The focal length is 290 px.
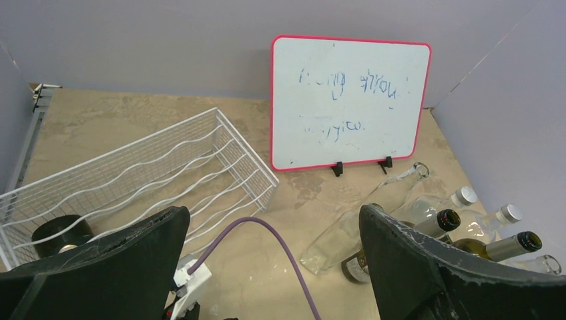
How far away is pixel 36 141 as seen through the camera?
58.8 centimetres

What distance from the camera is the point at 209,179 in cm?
63.9

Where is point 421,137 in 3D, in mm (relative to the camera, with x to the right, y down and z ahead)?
(431, -81, 917)

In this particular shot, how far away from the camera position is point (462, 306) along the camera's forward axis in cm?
6.3

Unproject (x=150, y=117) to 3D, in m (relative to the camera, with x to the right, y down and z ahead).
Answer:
(-0.330, -0.109, 0.689)

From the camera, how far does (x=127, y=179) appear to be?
22.06 inches

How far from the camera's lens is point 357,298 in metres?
0.59

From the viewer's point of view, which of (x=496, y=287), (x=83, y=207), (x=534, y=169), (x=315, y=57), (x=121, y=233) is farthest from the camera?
(x=534, y=169)

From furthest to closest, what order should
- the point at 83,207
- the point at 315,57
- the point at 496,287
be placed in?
the point at 315,57
the point at 83,207
the point at 496,287

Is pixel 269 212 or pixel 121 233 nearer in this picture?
pixel 121 233

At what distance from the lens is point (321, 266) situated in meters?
0.60

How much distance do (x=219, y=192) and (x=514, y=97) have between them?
82.2cm

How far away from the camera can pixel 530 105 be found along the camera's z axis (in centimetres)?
73.8

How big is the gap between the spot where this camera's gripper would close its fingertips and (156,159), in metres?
0.44

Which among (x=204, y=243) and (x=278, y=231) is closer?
(x=204, y=243)

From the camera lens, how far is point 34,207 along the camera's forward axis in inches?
19.47

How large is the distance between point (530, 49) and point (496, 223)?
516 mm

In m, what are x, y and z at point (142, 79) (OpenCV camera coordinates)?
(-0.356, -0.204, 0.699)

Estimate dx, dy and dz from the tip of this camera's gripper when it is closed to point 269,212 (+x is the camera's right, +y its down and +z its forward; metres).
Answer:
(-0.032, 0.085, 0.491)

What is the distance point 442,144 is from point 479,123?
0.385 ft

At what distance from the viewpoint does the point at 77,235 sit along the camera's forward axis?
1.494 ft

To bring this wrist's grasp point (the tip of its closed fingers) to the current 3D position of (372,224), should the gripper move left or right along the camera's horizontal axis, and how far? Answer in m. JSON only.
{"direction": "right", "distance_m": 0.045}

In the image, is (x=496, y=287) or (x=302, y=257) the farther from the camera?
(x=302, y=257)

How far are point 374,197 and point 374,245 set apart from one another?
0.44 m

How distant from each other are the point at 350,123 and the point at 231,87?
328 mm

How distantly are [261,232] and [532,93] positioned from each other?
77.4 cm

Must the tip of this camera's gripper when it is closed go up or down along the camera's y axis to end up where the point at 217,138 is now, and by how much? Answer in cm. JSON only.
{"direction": "up", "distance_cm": 7.9}
